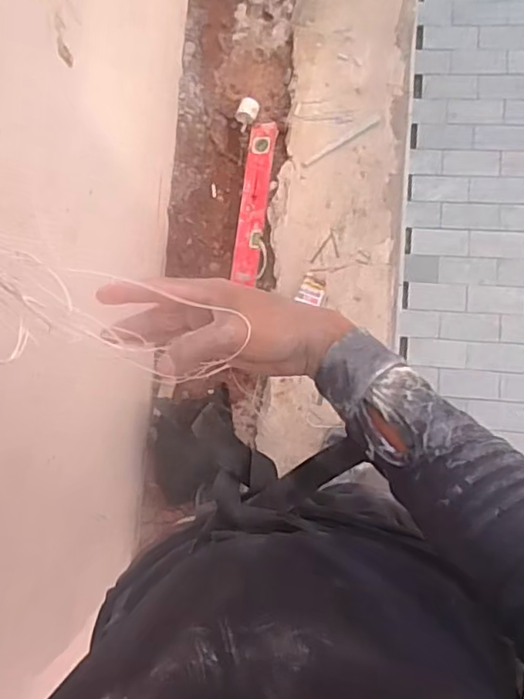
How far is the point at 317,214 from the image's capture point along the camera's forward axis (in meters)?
1.417

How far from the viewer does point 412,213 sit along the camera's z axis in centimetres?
226.5

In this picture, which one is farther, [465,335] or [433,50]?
[433,50]

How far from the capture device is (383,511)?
493 mm

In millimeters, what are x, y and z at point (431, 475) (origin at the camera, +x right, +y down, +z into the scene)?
(101, 76, 367)

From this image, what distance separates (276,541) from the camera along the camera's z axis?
0.379 metres

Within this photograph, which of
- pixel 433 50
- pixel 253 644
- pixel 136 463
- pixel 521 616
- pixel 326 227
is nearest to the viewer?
pixel 253 644

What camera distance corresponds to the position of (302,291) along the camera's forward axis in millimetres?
1367

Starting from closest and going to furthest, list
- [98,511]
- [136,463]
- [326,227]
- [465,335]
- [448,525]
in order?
[448,525] → [98,511] → [136,463] → [326,227] → [465,335]

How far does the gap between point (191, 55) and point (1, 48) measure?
3.215ft

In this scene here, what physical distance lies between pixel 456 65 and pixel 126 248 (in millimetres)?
1740

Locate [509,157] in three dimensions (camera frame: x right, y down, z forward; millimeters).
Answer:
(848, -659, 2190)

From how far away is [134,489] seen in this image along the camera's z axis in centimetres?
124.0

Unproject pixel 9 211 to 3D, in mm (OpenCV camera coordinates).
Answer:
(-282, -153, 667)

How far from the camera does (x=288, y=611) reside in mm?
310

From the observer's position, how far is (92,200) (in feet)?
3.050

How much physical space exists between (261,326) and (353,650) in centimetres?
20.3

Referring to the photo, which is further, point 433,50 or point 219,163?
point 433,50

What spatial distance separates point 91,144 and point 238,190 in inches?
23.41

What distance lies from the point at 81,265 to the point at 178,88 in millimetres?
787

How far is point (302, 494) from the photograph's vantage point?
434 millimetres

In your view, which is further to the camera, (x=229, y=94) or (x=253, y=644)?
(x=229, y=94)

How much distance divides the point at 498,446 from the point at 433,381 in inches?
73.43
